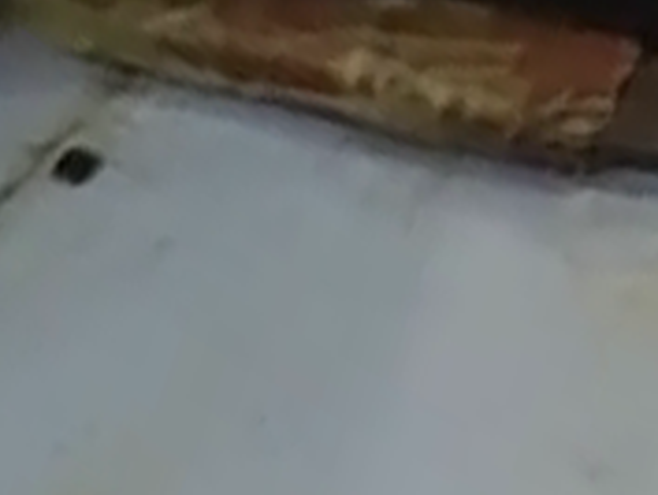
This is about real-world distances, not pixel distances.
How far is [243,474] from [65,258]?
0.223 ft

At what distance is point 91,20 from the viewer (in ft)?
1.511

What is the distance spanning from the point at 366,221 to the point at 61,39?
86 mm

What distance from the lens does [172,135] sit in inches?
17.63

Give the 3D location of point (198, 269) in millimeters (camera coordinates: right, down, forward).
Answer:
(-25, 4, 420)

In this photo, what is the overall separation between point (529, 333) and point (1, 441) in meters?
0.100

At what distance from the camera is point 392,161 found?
1.433 ft

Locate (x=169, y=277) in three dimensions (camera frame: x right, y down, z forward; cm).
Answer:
(-3.1, 0.6, 42.0)

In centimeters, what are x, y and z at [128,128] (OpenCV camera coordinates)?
(-4.2, -2.5, 45.1)

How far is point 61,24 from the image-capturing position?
465 millimetres

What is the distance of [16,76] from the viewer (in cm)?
46.6

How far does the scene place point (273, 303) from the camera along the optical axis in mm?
412

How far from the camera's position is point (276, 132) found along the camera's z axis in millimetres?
446

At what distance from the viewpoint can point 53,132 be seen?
17.96 inches

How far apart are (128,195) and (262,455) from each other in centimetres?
7.4

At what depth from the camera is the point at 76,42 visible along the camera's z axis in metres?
0.465

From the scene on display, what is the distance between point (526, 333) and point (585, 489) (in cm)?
3.7
